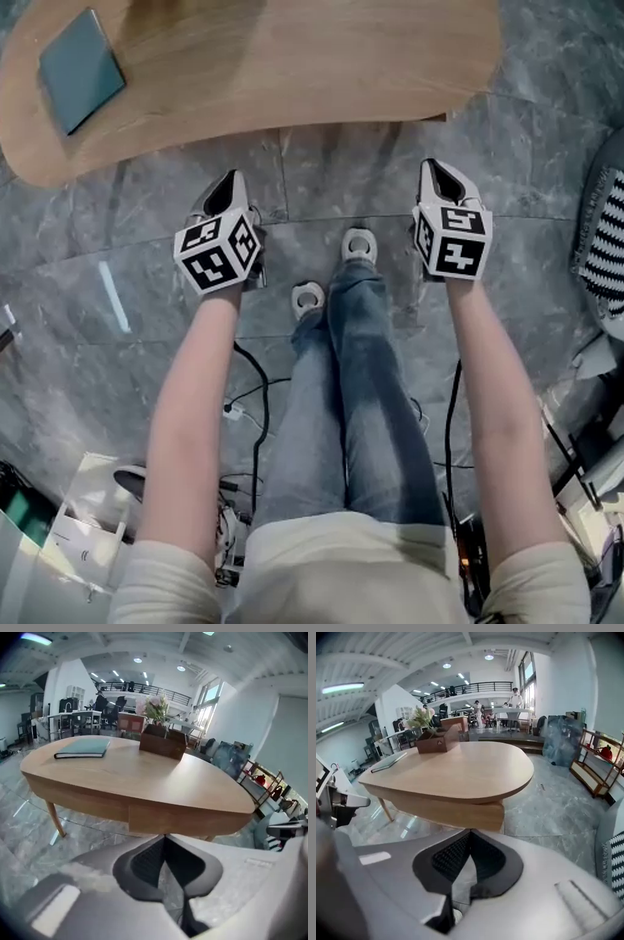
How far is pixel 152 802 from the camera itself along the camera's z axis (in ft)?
0.484

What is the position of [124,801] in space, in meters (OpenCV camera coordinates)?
(-0.049, 0.025, 0.146)

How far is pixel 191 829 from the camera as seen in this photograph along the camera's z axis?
8.01 inches

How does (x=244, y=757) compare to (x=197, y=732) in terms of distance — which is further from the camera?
(x=197, y=732)

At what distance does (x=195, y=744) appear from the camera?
121.11 inches

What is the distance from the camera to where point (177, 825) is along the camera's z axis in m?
0.190

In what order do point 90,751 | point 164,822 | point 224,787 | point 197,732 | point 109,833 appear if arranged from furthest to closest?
point 197,732
point 109,833
point 224,787
point 90,751
point 164,822

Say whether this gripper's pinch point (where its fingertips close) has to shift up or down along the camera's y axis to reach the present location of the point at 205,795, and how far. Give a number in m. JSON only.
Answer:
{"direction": "up", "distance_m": 0.034}

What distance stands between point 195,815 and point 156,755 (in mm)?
270

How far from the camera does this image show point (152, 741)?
13.71 inches

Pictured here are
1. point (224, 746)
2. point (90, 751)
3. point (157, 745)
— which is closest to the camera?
point (90, 751)

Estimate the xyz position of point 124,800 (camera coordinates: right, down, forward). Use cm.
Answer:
(-4.9, 2.4, 14.6)

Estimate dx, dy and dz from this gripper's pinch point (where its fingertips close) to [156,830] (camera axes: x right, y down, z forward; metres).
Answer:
(-0.012, 0.049, 0.094)

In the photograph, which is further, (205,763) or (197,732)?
(197,732)

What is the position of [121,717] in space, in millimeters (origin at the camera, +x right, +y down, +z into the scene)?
(-726, -1496, 1687)

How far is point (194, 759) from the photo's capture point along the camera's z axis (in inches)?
19.00

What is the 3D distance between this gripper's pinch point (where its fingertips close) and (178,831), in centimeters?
12.2

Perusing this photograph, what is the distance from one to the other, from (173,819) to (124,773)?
142 mm

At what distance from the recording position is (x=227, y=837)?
57.6cm

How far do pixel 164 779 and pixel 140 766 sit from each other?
7.8cm

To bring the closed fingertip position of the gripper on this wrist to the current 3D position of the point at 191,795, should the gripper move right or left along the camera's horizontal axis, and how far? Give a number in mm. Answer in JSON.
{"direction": "right", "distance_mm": 62}

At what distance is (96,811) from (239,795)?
461 millimetres

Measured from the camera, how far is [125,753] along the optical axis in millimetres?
294

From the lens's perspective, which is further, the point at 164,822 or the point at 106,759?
the point at 106,759

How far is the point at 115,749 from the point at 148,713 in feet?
0.617

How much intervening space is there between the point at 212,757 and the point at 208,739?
752 millimetres

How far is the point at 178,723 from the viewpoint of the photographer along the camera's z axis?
2438mm
